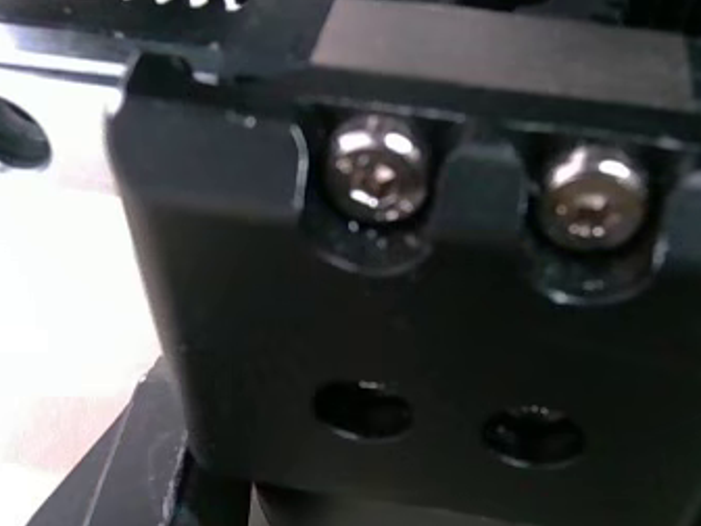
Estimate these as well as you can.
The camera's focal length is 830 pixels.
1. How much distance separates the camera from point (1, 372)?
4.3 in
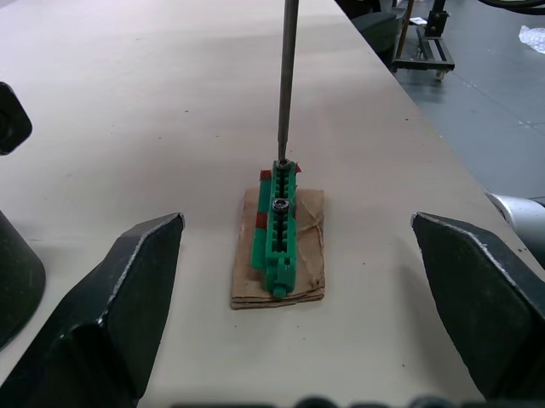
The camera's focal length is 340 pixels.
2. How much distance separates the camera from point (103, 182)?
5.6 in
